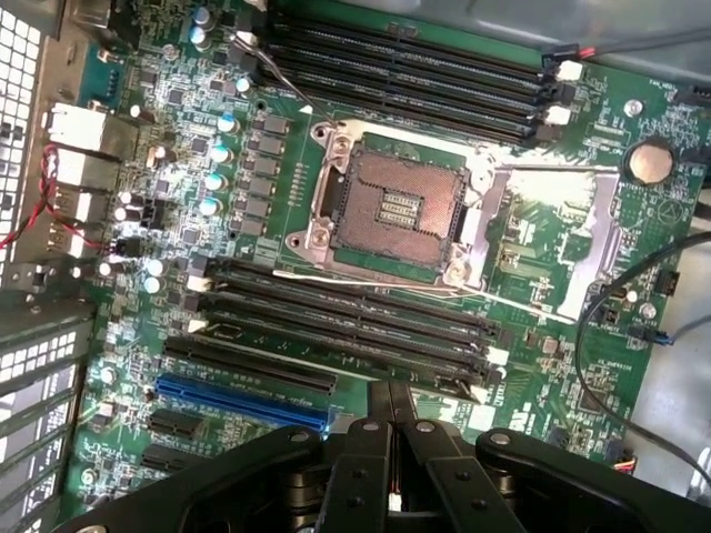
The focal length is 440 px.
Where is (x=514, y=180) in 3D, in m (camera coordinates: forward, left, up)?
(0.213, -0.078, 0.044)

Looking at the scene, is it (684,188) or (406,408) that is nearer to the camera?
(406,408)

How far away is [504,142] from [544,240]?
52mm

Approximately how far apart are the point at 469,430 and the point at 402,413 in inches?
4.71

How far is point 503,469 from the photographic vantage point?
9.9 centimetres

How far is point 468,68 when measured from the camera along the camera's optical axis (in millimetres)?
210

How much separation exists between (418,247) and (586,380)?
0.11 meters

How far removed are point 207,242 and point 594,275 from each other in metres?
0.18

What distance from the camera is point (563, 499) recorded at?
8.9 cm

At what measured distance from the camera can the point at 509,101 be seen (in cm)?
21.0

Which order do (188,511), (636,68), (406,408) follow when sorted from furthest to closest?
(636,68) → (406,408) → (188,511)

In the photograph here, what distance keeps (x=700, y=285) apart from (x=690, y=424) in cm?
7.4

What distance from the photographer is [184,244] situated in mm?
225

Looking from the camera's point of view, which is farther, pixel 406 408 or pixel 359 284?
pixel 359 284

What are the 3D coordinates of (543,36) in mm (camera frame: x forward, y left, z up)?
(199, -87, 108)

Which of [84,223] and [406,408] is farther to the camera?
[84,223]

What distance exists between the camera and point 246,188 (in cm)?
21.9

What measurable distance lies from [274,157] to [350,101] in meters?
0.05

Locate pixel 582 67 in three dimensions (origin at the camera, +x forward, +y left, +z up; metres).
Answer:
(0.209, -0.110, 0.099)

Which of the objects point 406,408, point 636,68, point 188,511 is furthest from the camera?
point 636,68

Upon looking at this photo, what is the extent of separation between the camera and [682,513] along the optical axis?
7.5cm

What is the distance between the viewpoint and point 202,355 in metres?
0.22

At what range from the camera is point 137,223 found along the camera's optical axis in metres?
0.22
